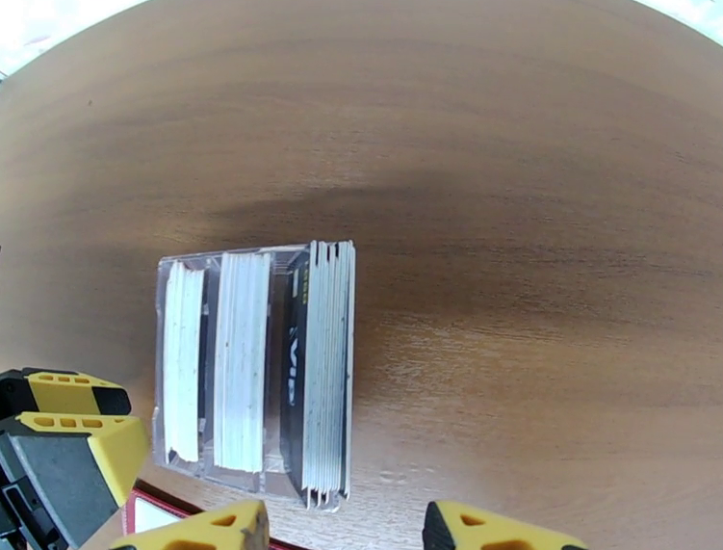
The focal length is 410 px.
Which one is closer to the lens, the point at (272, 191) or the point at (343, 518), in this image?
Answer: point at (343, 518)
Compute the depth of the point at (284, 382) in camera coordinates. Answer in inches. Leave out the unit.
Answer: 5.7
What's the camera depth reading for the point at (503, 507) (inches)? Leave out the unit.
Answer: 7.3
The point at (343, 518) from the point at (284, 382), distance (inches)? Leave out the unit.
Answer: 4.2
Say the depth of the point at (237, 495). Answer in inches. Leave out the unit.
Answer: 8.0
